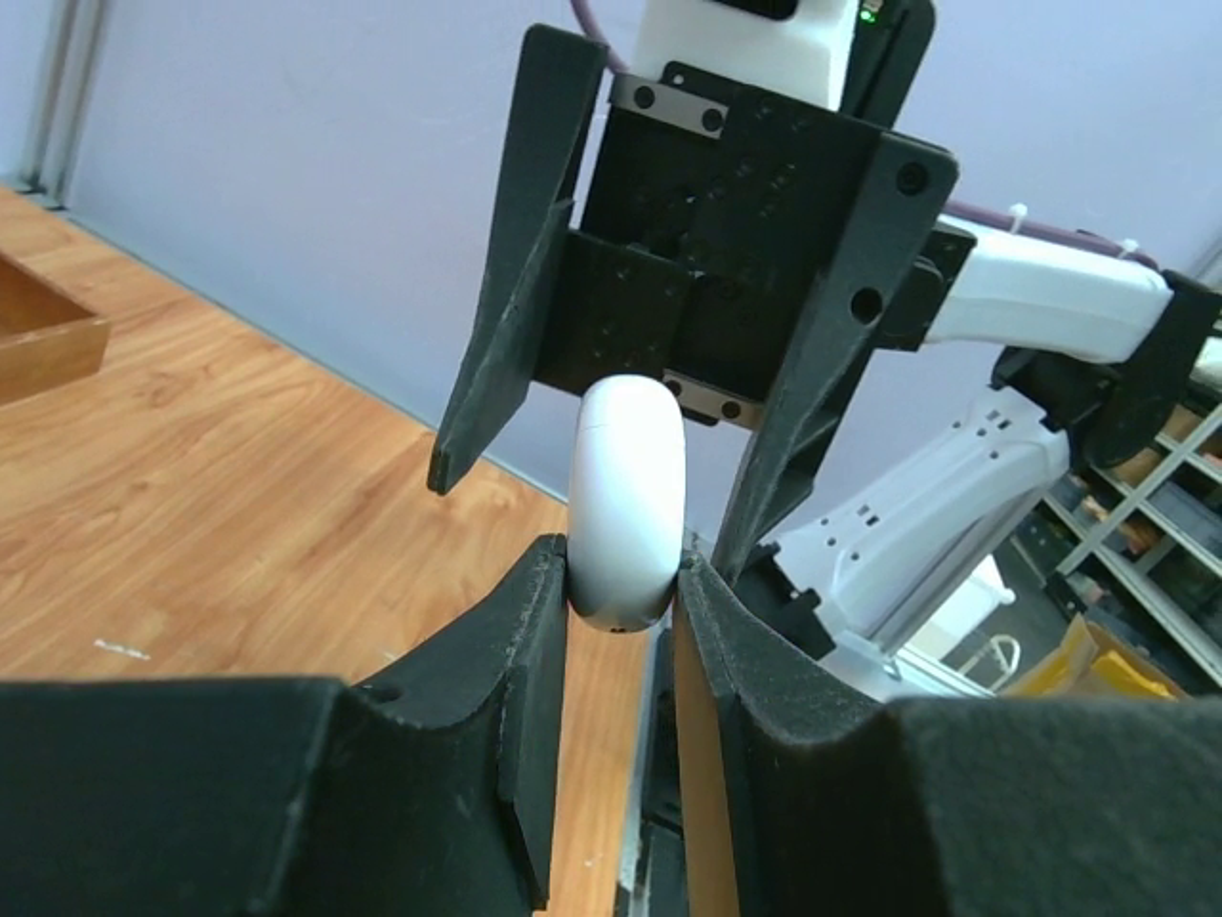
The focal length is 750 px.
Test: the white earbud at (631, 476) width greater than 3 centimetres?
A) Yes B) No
B
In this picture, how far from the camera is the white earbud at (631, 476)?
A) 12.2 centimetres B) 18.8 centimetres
A
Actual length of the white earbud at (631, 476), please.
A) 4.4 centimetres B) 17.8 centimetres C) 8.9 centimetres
A
